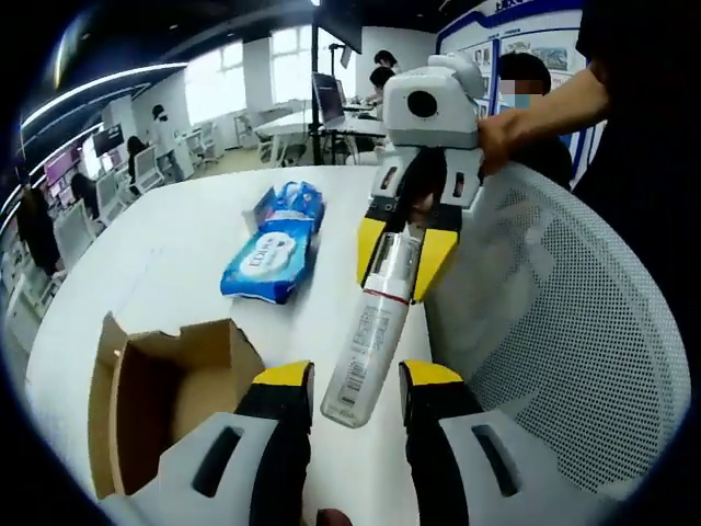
Please work out how wide the white bottle is. I need it in cm. Number only.
=> 2.8
What's the distance from my viewpoint to the blue wipes pack seen at (266, 271)? I need it in cm. Number only.
=> 30.7
